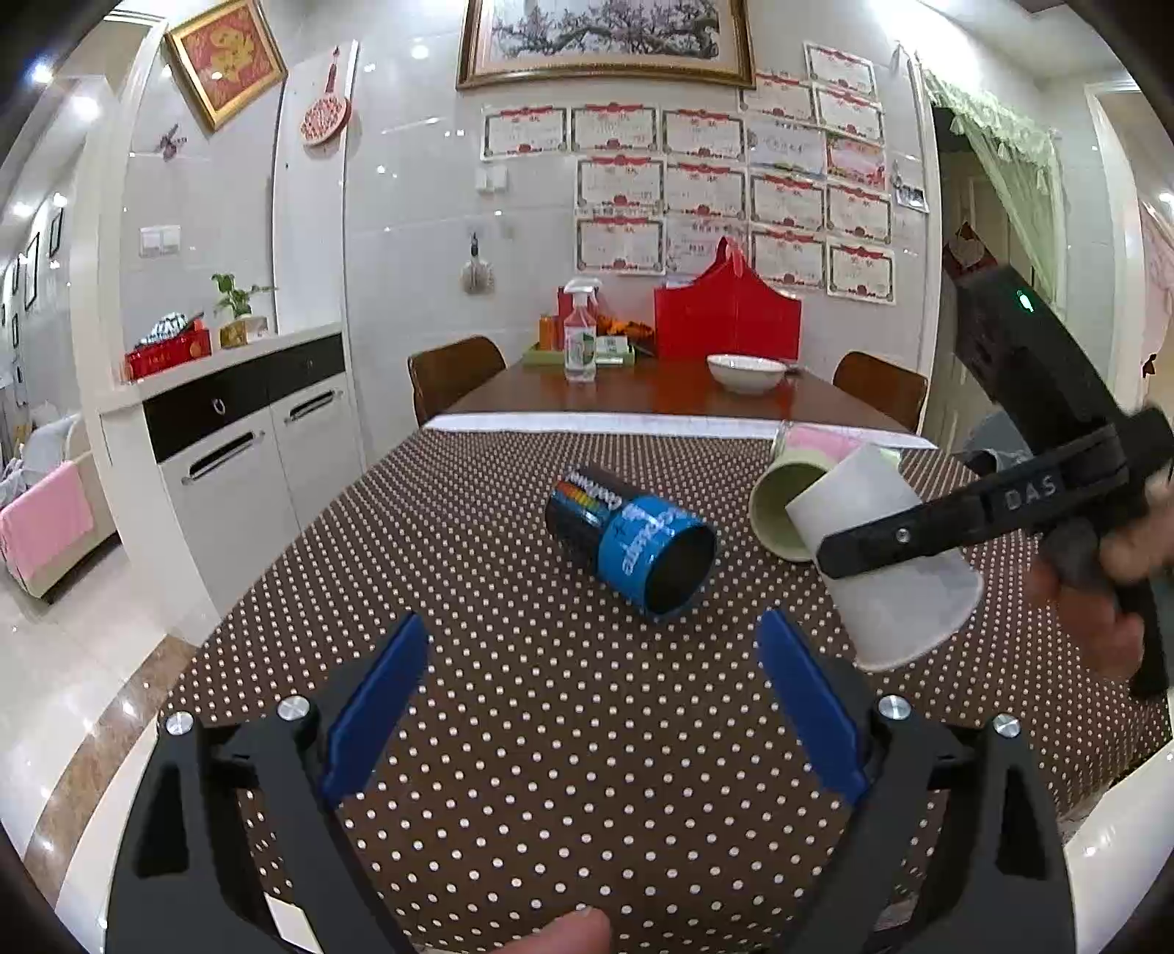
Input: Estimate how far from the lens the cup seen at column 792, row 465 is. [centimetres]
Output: 31.3 cm
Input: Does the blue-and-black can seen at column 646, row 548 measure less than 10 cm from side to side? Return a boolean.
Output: true
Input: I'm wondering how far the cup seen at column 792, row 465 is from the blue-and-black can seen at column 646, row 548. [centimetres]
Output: 14.3 cm
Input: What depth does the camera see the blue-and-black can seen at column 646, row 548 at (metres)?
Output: 0.254 m
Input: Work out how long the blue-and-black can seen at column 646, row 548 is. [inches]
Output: 4.7 in
